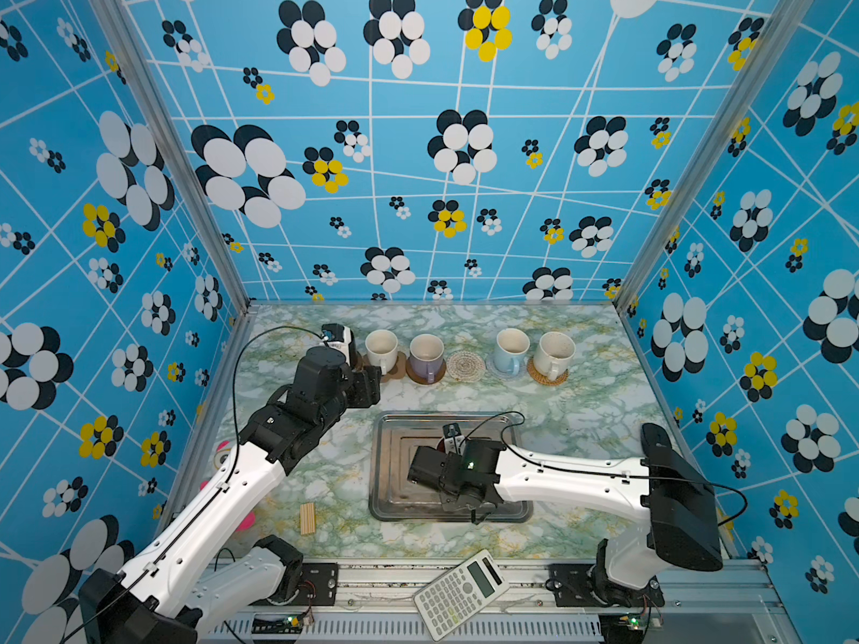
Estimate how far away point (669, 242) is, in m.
1.042
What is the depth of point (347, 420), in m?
0.978
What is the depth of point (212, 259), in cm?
109.6
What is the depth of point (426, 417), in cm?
99.2
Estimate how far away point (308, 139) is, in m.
0.895
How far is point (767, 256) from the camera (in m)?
0.767
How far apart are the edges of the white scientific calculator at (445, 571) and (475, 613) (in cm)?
8.2
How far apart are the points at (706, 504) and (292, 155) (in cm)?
98.8
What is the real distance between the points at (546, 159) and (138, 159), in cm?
88.2
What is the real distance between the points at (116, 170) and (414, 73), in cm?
60.7
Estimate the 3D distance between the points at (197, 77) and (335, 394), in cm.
71.7
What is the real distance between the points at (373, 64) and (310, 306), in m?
0.670
